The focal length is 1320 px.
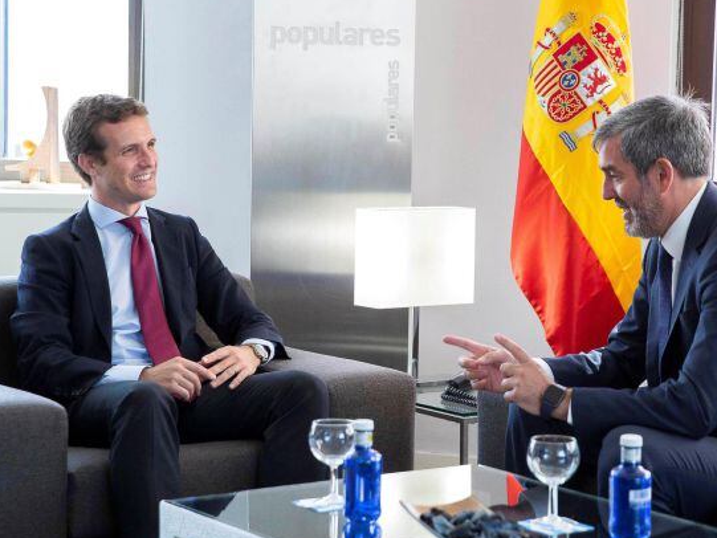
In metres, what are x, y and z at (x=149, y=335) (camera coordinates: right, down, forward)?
(-0.51, 0.16, 3.20)

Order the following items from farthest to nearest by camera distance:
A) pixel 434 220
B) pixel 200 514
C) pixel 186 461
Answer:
pixel 434 220, pixel 186 461, pixel 200 514

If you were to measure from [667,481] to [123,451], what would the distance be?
1.11 metres

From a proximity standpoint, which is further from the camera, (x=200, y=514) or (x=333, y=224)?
(x=333, y=224)

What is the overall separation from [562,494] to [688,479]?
24 centimetres

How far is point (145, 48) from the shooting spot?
4.25 meters

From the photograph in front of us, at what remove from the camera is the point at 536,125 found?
3.98 meters

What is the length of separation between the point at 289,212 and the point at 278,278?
21 centimetres

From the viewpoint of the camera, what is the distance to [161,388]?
9.48 feet

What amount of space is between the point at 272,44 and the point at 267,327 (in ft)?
3.55

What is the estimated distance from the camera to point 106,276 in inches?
126

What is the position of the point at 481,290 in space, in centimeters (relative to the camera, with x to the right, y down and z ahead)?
(44, 8, 469)

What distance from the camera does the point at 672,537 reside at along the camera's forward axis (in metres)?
2.12

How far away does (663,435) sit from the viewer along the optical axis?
2.47 meters

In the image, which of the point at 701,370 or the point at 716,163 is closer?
the point at 701,370

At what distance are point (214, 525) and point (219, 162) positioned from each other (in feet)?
6.71

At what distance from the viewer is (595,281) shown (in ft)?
12.8

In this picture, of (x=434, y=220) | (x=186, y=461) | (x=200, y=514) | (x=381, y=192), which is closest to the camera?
(x=200, y=514)

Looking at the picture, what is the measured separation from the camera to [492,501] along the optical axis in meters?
2.35

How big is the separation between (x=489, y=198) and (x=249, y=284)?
1.30m

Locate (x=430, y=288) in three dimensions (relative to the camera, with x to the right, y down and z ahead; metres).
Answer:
(0.20, 0.05, 3.63)

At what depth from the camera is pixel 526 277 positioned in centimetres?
404
